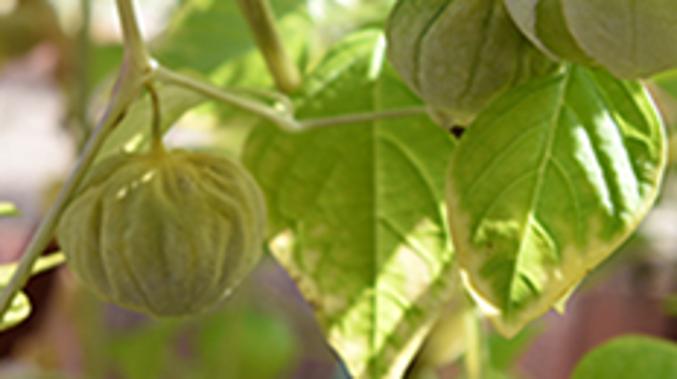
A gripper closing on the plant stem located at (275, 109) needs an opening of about 0.3 centimetres.
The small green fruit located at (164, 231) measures 3.8 centimetres across.
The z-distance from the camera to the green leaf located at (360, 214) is 36.1 centimetres.
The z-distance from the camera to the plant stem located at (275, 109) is 36.1 centimetres.
